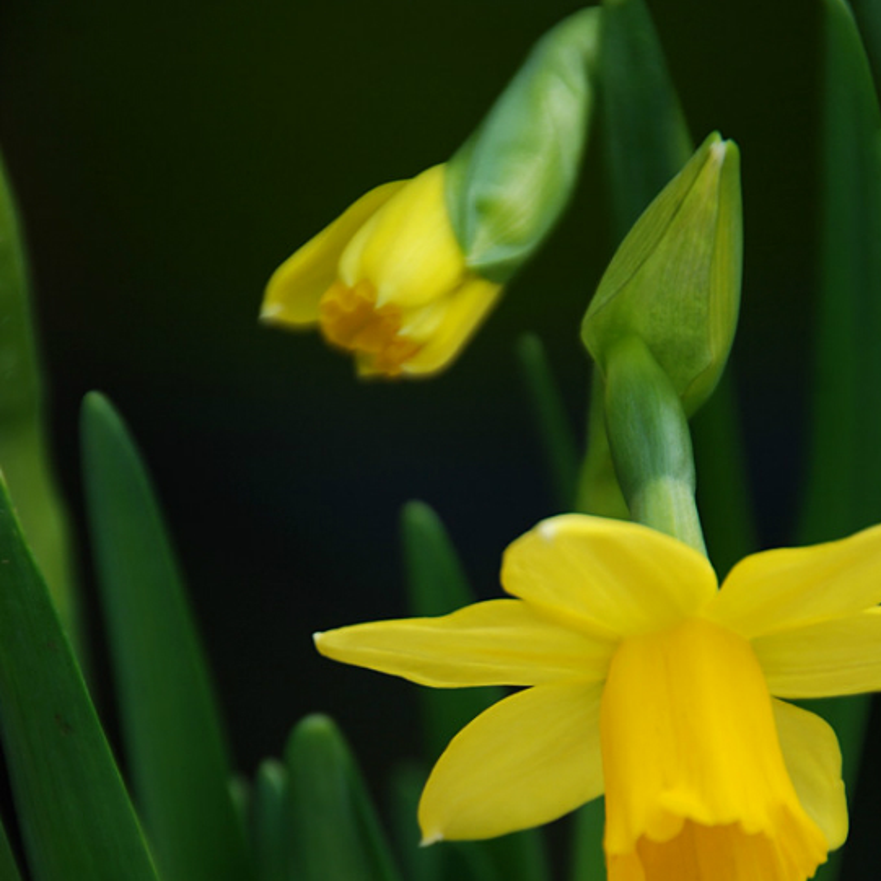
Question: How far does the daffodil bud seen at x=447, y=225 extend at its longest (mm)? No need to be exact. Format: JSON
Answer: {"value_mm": 35}

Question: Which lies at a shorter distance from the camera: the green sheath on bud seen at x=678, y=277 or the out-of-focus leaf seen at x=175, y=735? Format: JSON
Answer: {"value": "green sheath on bud"}

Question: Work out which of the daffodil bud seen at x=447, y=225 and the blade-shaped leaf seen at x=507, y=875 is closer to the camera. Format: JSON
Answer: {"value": "daffodil bud"}

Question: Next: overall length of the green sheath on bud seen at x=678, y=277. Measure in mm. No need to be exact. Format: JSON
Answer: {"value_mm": 21}

